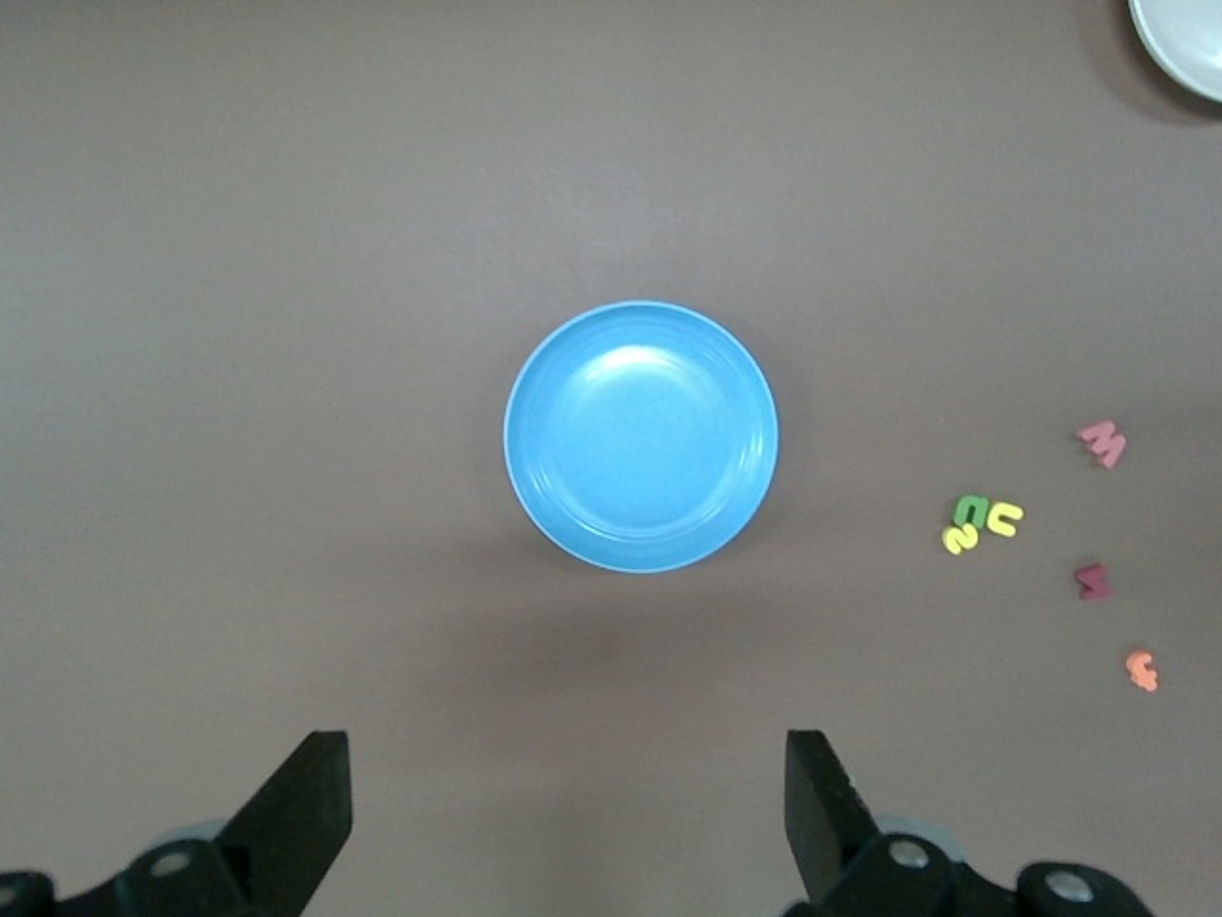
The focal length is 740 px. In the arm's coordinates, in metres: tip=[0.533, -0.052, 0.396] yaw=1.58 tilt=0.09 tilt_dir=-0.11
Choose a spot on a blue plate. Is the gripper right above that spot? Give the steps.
Blue plate: pixel (642, 411)
Going straight down, the gripper lands at: (608, 457)
Offset right in the picture: about 0.026 m
Offset up in the picture: about 0.033 m
Picture right, in the arm's axes = (cos(yaw), sin(yaw)) = (cos(1.58), sin(1.58)) = (-0.009, 1.000)
Picture up, in the arm's axes = (-sin(yaw), cos(yaw)) = (-1.000, -0.009)
Move = offset right * picture right + offset up * picture up = 0.026 * (-0.009, 1.000) + 0.033 * (-1.000, -0.009) = (-0.033, 0.026) m
Goal = tip + move = (0.533, -0.052) + (-0.033, 0.026) = (0.500, -0.026) m
Length of the move = sqrt((-0.033)^2 + 0.026^2) = 0.042 m
Lined up (within 0.02 m)? 0.042 >= 0.02, so no
